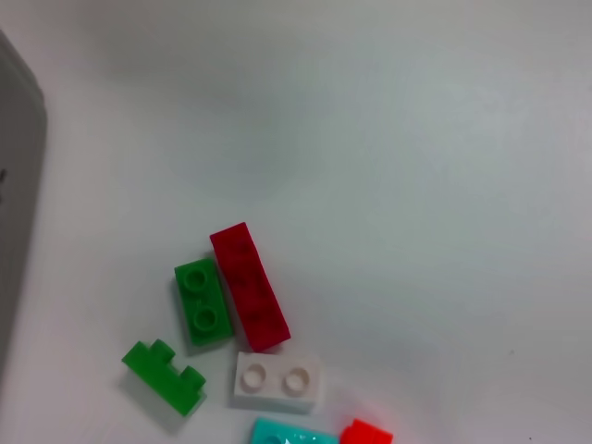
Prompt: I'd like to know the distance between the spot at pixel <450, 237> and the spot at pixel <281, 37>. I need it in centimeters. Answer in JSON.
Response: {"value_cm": 11.3}

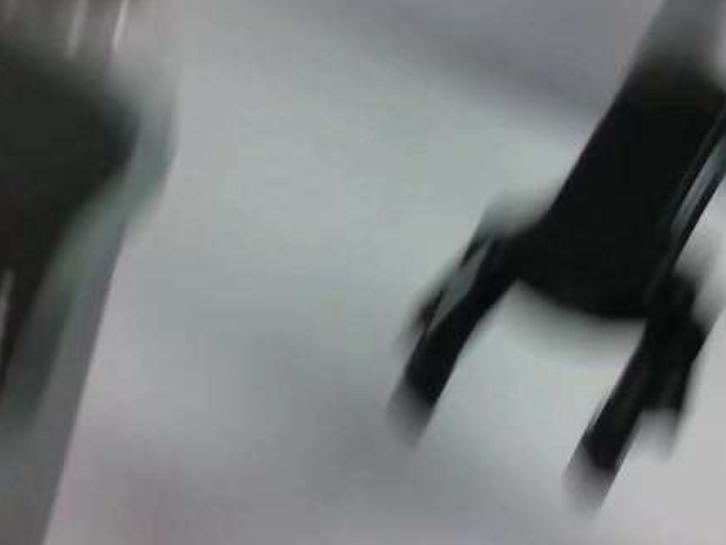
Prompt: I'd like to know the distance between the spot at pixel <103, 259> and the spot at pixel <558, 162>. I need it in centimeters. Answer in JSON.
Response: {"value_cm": 48.9}

